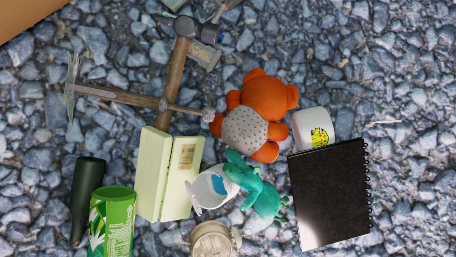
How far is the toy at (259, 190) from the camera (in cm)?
74.4
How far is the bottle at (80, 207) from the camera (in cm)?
73.4
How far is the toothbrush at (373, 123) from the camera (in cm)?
75.3
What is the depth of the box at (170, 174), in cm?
73.2
